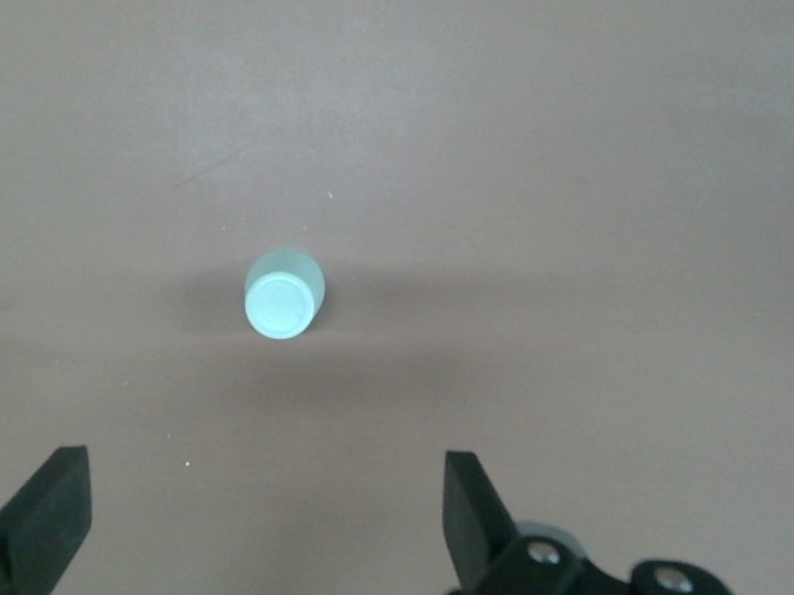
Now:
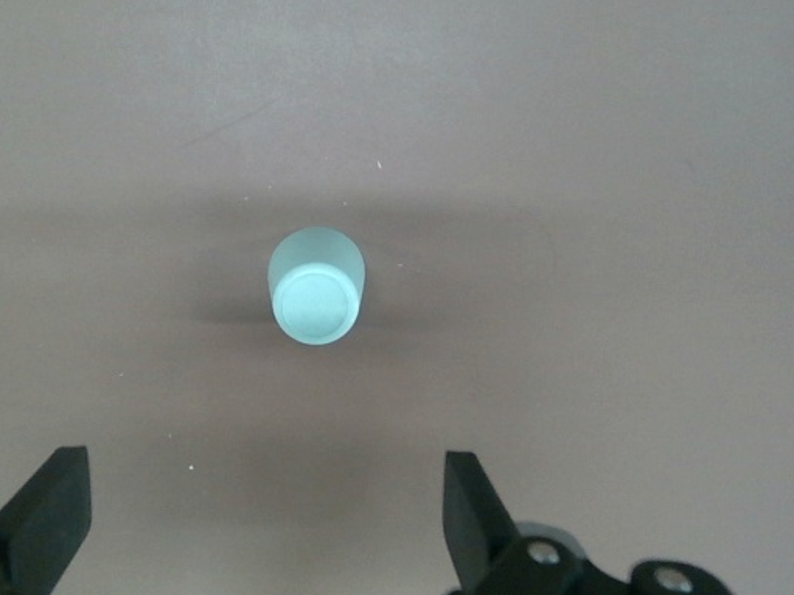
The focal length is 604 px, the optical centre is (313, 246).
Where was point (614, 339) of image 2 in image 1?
[539, 330]
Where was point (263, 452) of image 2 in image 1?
[249, 447]
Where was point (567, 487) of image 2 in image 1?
[515, 464]
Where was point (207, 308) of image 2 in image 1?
[196, 322]
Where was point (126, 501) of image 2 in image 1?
[132, 498]
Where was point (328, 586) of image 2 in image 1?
[313, 569]
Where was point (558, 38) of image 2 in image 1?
[465, 87]
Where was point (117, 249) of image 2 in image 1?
[119, 276]
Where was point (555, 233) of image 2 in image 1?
[479, 243]
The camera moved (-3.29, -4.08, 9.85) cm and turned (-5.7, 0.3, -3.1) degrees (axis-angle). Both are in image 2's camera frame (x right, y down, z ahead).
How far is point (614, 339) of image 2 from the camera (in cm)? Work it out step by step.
In image 1: (539, 330)
Lens distortion: small
Without the rotation = (539, 330) rotated by (5.7, -0.3, 3.1) degrees = (530, 281)
Parallax in x = 530 - 614 = -84 px
Pixels from centre = 530 - 313 = 217 px
Depth = (focal length · move right - pixels from centre · move ahead) / parallax = (604 · (-3.29) - 217 · 9.85) / (-84) = (-1987.16 - 2137.45) / (-84) = -4124.61 / (-84) = 49.1 cm
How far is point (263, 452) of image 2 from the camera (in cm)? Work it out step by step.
In image 1: (249, 447)
Lens distortion: small
Without the rotation = (249, 447) rotated by (5.7, -0.3, 3.1) degrees = (239, 379)
Parallax in y = 379 - 452 = -73 px
Pixels from centre = 379 - 246 = 133 px
Depth = (focal length · move down - pixels from centre · move ahead) / parallax = (604 · (-4.08) - 133 · 9.85) / (-73) = (-2464.32 - 1310.05) / (-73) = -3774.37 / (-73) = 51.7 cm
